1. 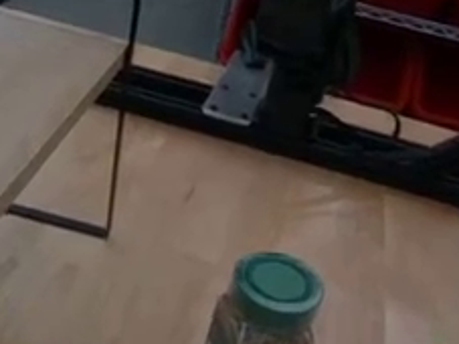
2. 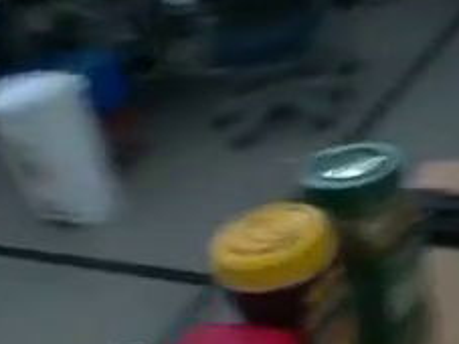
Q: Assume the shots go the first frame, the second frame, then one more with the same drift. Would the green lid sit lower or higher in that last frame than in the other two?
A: Higher
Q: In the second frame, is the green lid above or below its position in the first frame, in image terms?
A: Above
